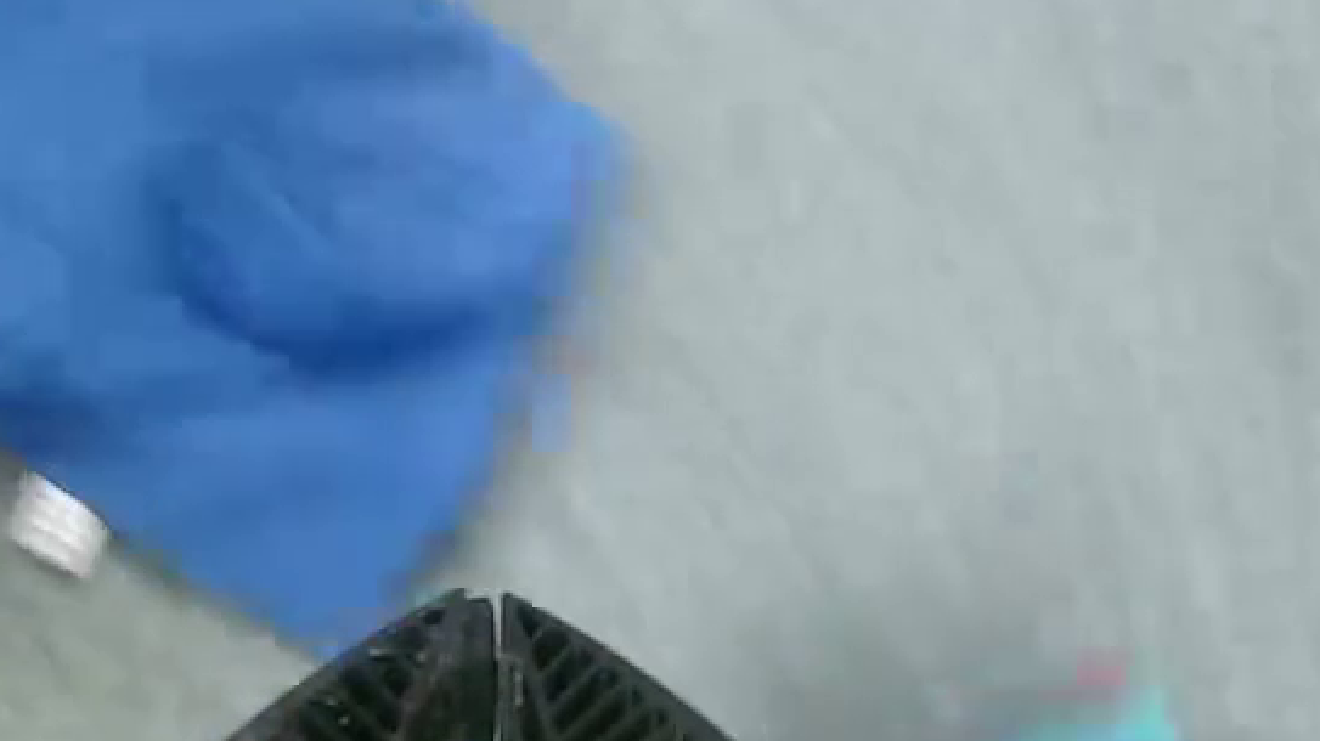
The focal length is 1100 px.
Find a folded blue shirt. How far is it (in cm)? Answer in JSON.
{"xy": [210, 249], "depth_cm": 25.0}
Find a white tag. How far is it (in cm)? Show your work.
Pixel: (49, 523)
Opposite edges: (38, 557), (73, 498)
Size in the image = √((73 - 38)² + (557 - 498)²) = 69 px
True size ≈ 1.5 cm
Depth = focal length × true size / size in the image = 1100 × 1.5 / 69 = 23.9 cm
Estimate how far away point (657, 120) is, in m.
0.268
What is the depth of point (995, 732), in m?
0.300
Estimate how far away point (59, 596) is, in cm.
25.0
